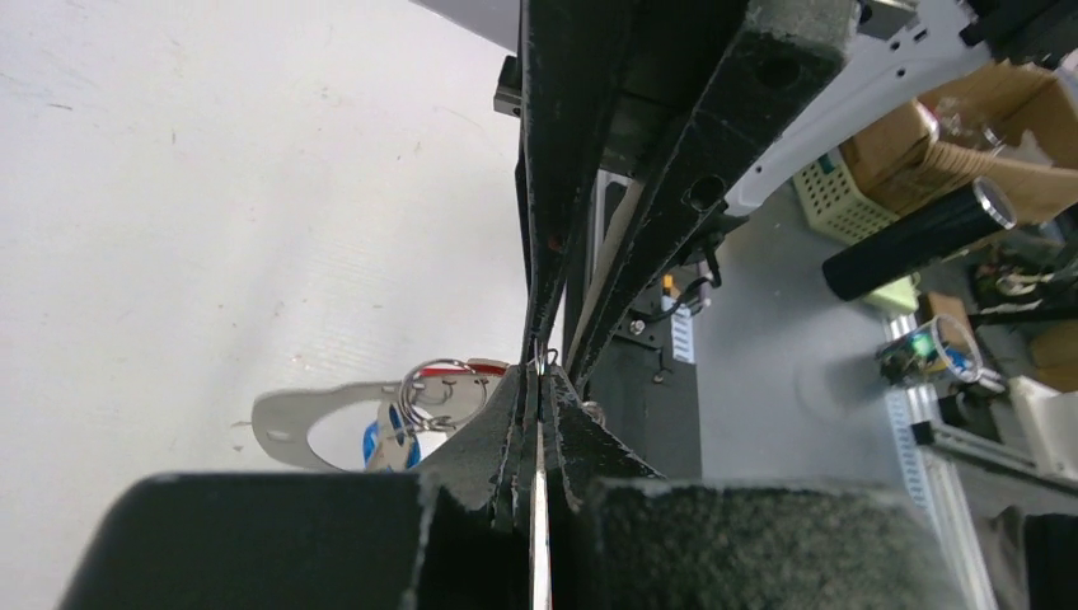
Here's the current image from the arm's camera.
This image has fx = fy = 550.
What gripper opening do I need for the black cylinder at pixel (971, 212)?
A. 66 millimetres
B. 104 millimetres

A

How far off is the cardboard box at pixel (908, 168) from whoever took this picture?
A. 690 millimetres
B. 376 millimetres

A

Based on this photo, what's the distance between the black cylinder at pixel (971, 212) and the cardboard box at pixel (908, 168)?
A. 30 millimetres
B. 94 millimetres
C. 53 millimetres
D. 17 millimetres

B

